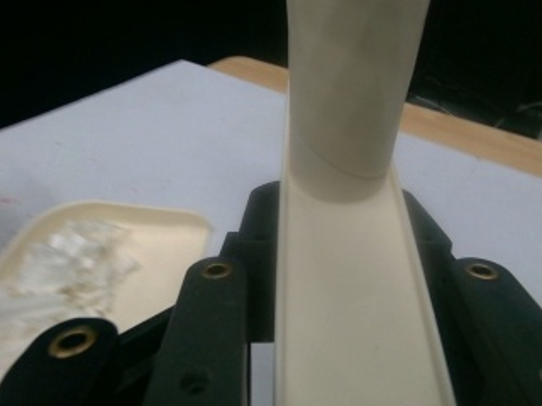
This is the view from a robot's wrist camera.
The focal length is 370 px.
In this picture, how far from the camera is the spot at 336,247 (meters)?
The camera is 0.08 meters from the spot at 336,247.
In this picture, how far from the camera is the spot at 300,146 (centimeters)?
9 centimeters or so.
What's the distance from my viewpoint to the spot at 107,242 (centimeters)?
It's 25 centimeters away.
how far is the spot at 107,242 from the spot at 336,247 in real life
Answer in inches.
Around 8 inches, point to point.
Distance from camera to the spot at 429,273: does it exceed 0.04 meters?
Yes
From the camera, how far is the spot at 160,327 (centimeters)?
The spot at 160,327 sits about 7 centimeters away.
